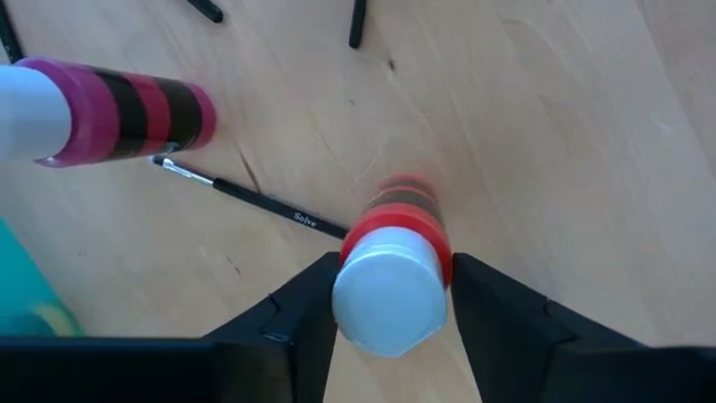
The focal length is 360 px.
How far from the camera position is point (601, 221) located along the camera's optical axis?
166 millimetres

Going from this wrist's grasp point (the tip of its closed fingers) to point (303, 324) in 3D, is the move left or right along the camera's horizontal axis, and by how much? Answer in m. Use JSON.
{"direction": "left", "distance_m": 0.020}

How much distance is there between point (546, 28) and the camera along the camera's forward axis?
152mm

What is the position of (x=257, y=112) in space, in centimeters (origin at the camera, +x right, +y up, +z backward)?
(-5.1, 4.6, -17.8)

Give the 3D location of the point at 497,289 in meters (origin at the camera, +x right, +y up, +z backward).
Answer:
(0.030, -0.018, -0.079)

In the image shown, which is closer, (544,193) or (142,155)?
(142,155)

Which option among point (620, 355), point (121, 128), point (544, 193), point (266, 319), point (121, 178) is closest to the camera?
point (620, 355)

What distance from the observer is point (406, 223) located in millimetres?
99

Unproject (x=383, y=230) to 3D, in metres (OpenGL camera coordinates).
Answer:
(0.006, -0.007, -0.095)

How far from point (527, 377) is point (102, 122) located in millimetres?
137

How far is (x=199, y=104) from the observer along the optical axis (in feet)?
0.553

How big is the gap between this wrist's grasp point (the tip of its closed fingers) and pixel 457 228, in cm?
7.7

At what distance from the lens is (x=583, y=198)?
165 millimetres

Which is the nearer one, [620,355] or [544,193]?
[620,355]

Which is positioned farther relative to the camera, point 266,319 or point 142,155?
point 142,155

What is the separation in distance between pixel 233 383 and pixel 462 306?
0.068 m

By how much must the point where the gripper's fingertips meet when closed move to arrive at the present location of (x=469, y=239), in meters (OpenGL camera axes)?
(0.043, 0.003, -0.067)

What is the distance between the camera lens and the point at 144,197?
19.7 centimetres

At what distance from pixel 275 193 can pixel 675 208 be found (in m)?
0.186

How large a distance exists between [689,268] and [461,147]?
0.119 metres

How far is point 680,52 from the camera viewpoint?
0.484 ft

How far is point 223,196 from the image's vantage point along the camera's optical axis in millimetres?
191

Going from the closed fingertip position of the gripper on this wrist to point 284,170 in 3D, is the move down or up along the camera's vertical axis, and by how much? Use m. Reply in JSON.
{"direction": "up", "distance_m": 0.036}

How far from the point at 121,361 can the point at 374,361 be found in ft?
0.595

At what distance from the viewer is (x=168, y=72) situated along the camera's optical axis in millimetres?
180

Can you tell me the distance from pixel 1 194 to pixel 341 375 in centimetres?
22.5

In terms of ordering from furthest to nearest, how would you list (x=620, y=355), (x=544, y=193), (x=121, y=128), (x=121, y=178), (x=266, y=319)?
(x=121, y=178), (x=544, y=193), (x=121, y=128), (x=266, y=319), (x=620, y=355)
